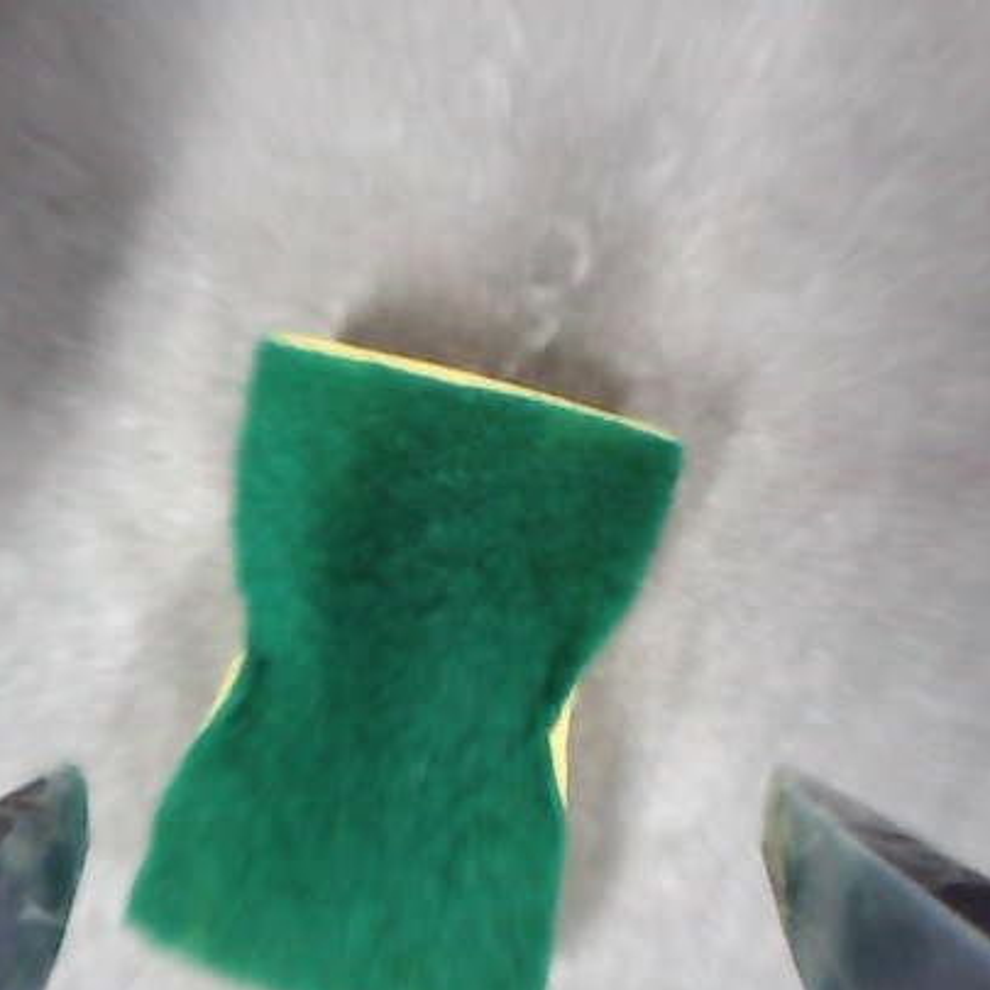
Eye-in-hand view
Prompt: What is the depth value of the sponge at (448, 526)?
A) 0.055 m B) 0.095 m C) 0.163 m
Response: C

Prompt: To point directly at the sponge, which way does the arm need to shift in the wrist camera view, upward or downward?
A) up B) down
Response: A

